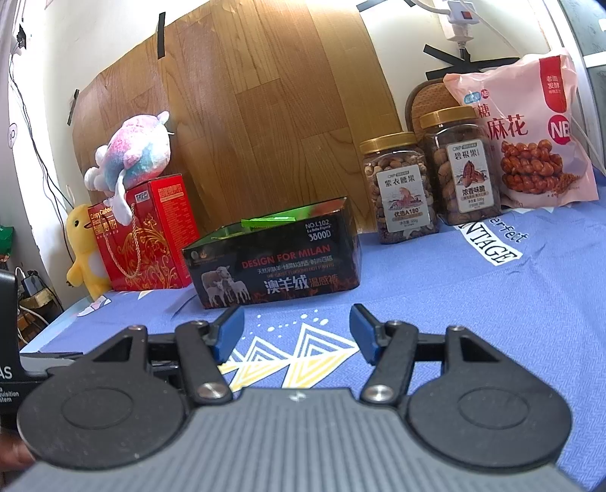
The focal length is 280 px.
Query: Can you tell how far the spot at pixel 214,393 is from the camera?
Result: That's 5.6 centimetres.
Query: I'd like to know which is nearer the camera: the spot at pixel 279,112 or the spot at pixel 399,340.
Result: It looks like the spot at pixel 399,340 is nearer.
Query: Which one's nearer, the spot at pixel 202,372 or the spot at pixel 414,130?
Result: The spot at pixel 202,372, it seems.
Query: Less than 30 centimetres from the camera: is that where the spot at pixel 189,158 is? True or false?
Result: False
